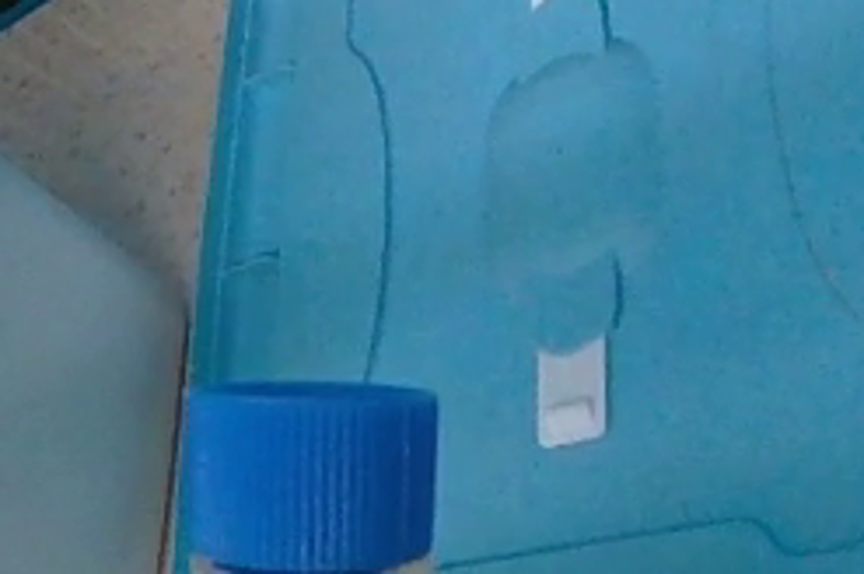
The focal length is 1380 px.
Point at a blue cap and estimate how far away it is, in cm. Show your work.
Pixel: (306, 474)
Endpoints: (187, 479), (435, 479)
Size in pixels = 435 - 187 = 248 px
Actual size: about 1.5 cm
Distance = focal length * actual size / size in pixels = 1380 * 1.5 / 248 = 8.3 cm
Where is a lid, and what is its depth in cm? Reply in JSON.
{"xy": [645, 131], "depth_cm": 36.3}
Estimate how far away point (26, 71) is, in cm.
58.5
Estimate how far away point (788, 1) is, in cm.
35.0
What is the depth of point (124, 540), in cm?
40.0
